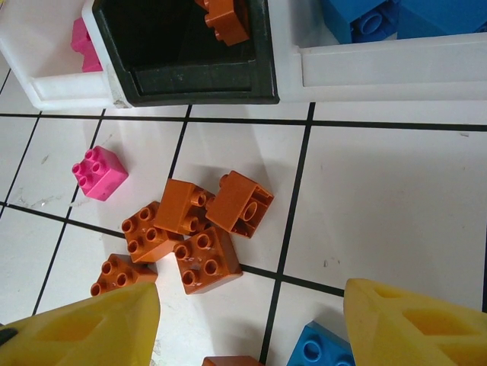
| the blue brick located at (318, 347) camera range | 14cm. |
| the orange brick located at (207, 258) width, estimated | 4cm. |
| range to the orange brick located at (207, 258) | 18cm. |
